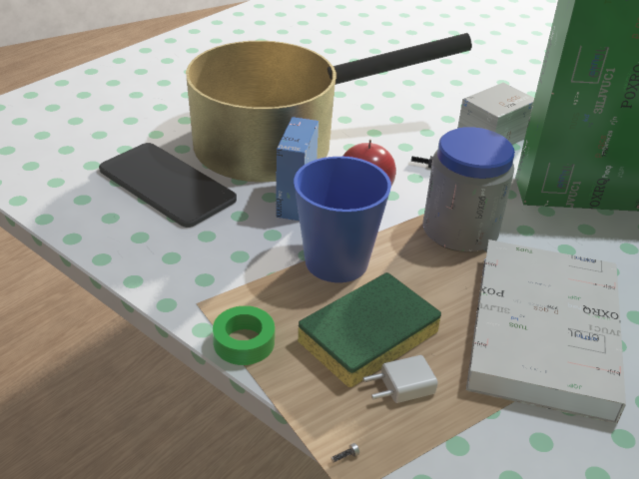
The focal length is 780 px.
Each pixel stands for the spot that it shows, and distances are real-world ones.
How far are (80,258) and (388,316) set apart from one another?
1.018 feet

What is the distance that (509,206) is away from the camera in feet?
2.83

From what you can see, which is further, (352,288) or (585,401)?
(352,288)

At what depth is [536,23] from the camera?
4.164 ft

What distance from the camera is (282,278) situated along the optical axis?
0.75 meters

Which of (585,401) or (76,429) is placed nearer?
(585,401)

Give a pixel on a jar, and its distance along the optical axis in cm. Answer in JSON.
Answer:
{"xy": [468, 189], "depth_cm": 74.1}

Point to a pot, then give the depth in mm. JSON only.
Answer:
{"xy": [277, 83], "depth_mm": 981}

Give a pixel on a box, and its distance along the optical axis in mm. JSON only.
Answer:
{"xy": [498, 112], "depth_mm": 921}

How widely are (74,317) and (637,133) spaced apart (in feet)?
4.23

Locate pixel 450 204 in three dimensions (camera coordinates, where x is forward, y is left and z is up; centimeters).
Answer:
(75.9, -12.8, 3.5)

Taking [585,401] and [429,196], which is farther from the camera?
[429,196]

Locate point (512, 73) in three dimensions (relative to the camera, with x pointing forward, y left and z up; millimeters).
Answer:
(1123, -279, 240)

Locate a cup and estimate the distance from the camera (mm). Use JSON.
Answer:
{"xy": [335, 230], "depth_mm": 698}

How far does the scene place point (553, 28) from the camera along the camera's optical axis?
785mm

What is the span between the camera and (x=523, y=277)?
72.9 centimetres

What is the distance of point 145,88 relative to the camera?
1.04 metres

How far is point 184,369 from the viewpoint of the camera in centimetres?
161.0

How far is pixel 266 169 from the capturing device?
869mm

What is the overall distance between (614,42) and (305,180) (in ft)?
1.06

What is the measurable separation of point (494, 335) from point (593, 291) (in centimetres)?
11.9
